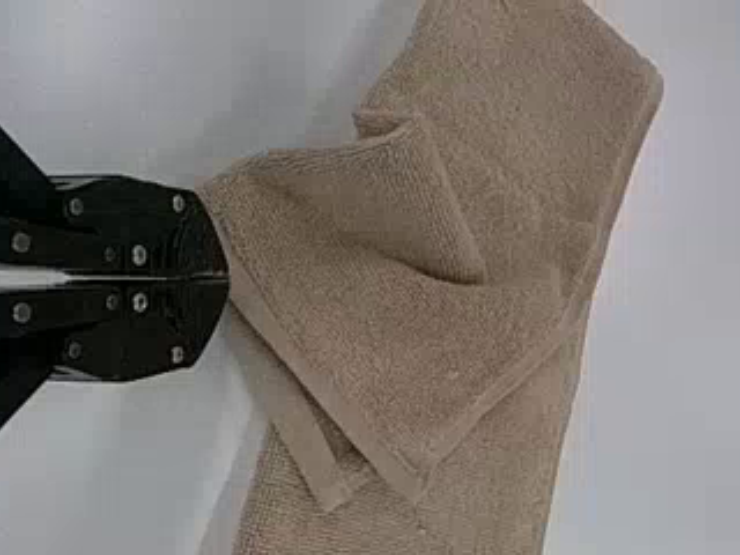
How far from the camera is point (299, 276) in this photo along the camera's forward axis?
0.762 ft

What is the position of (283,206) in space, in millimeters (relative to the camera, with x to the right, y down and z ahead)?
(-39, -32, 230)

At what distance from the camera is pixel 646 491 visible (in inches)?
12.66

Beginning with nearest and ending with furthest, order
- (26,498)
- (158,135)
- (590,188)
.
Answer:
(26,498) < (158,135) < (590,188)

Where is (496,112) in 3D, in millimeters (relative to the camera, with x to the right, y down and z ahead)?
(73, -96, 286)

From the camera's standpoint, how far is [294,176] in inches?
8.67

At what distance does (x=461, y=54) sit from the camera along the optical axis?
10.98 inches

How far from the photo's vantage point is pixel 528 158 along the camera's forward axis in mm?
290

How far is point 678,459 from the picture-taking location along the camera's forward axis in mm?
338

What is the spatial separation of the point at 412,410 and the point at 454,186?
0.12 meters

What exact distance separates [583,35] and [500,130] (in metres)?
0.10

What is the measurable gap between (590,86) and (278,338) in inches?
9.81

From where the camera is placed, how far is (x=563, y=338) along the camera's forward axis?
0.878 ft

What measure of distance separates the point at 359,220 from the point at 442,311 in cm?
5.9

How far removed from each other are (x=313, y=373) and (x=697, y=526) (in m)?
0.31

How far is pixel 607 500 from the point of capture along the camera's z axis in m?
0.31

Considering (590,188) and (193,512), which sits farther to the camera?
(590,188)

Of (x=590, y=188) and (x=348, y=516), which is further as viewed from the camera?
(x=590, y=188)

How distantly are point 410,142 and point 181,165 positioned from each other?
0.338ft

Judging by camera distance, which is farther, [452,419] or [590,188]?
[590,188]

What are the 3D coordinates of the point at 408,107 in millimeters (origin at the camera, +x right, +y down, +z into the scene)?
(20, -88, 258)

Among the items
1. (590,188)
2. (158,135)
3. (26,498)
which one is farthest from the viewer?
(590,188)

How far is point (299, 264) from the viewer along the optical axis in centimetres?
23.3
